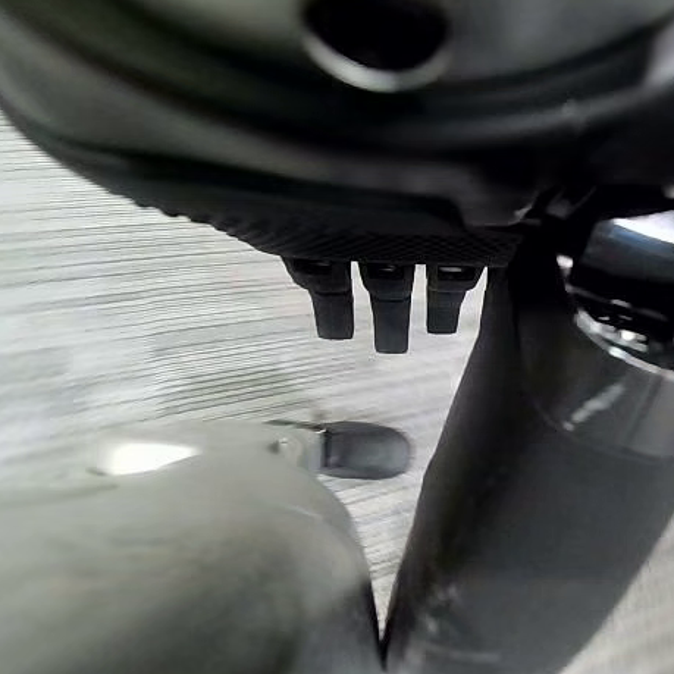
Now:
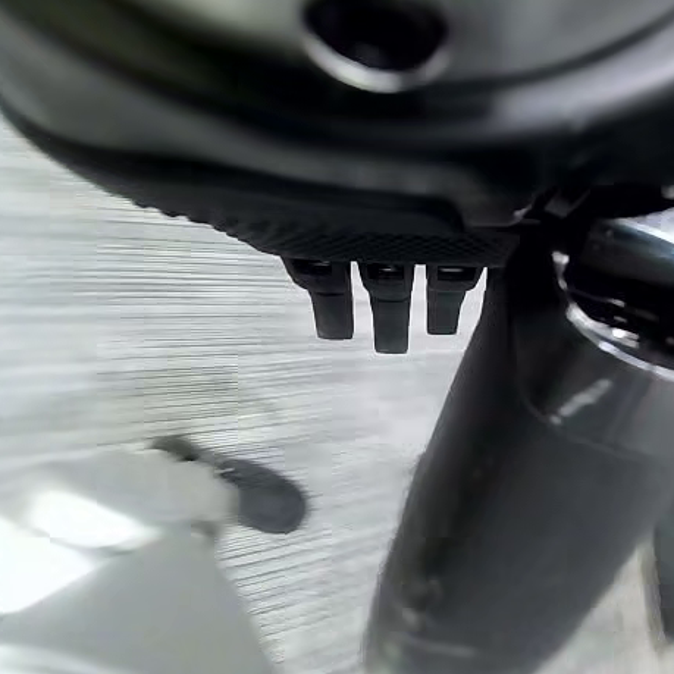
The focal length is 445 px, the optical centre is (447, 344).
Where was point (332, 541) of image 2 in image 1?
hidden
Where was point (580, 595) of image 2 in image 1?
on the gripper
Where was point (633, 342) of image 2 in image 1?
on the gripper
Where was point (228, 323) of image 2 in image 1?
[390, 417]
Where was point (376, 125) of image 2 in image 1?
on the gripper
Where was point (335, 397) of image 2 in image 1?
hidden
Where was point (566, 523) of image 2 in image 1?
on the gripper
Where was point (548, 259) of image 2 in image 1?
on the gripper
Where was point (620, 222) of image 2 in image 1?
on the gripper
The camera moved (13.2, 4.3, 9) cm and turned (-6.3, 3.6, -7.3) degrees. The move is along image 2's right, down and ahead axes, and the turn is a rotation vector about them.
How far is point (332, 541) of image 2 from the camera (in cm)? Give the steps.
In image 1: hidden, so can't triangulate
Estimated depth ≈ 56.3 cm
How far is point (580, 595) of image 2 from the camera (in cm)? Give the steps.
In image 1: it moves with the camera, so can't triangulate
Estimated depth ≈ 8.1 cm
